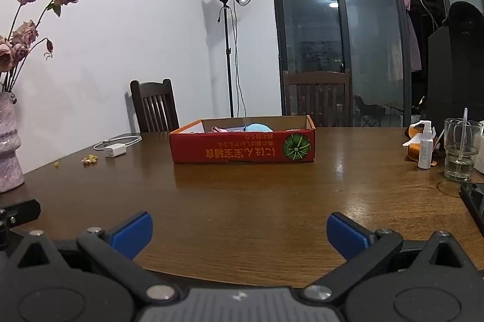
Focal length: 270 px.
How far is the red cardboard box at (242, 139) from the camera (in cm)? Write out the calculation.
Physical span ≈ 31.9 cm
Edges: (170, 141), (314, 138)
Apparent span = √((314 − 170)² + (141 − 138)²) = 144 px
Distance from the camera = focal length × physical span ÷ apparent span = 270 × 31.9 ÷ 144 = 59.8 cm
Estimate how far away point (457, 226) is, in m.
0.248
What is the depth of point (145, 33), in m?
1.258
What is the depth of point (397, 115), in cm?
213.0
